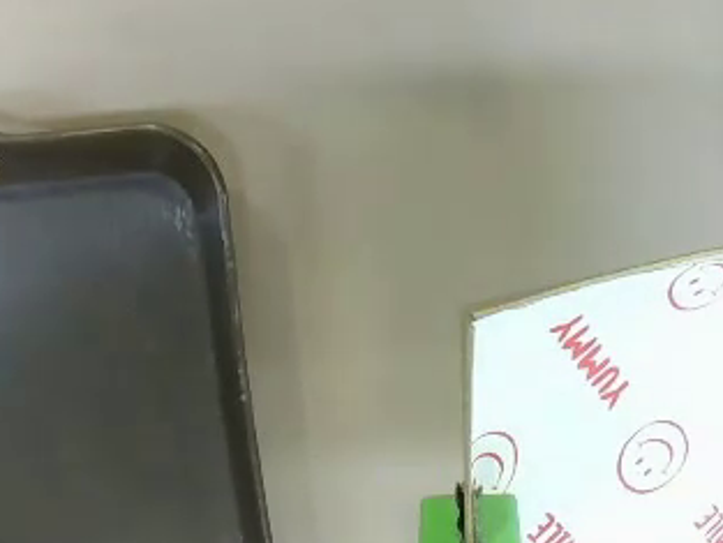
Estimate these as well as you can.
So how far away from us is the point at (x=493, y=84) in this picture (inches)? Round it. About 13 inches.
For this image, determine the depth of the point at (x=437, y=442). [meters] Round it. The point at (x=437, y=442) sits about 0.36 meters away.
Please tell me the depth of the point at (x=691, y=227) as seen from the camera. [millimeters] Depth: 333 millimeters.
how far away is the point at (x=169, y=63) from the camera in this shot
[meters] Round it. Estimated at 0.32 meters.
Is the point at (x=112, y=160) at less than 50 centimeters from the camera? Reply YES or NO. YES
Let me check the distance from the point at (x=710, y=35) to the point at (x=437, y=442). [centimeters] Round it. It comes to 21 centimeters.
